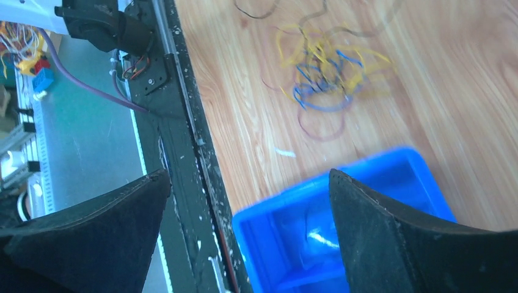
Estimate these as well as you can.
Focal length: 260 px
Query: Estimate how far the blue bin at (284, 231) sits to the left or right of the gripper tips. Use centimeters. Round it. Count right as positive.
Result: +4
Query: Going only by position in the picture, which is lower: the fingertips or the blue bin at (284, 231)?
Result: the blue bin at (284, 231)
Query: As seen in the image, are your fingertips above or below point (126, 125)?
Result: below
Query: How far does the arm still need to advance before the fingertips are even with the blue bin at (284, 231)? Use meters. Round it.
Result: 0.05
